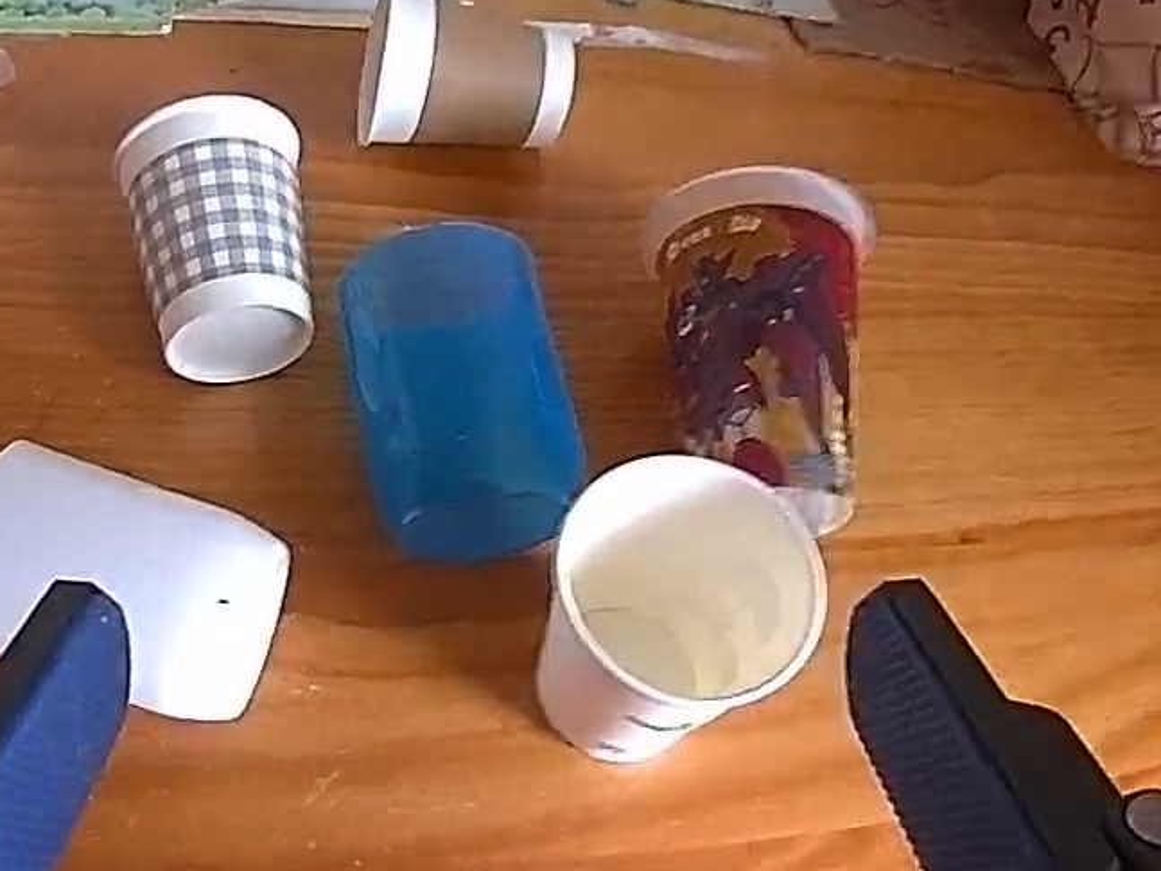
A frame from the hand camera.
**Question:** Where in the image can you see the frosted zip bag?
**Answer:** This image doesn't seem to have a frosted zip bag in it.

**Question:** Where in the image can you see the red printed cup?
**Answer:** (763,345)

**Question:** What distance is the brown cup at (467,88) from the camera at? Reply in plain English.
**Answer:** Somewhere near 45.1 centimetres.

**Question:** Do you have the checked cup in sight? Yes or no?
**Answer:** Yes

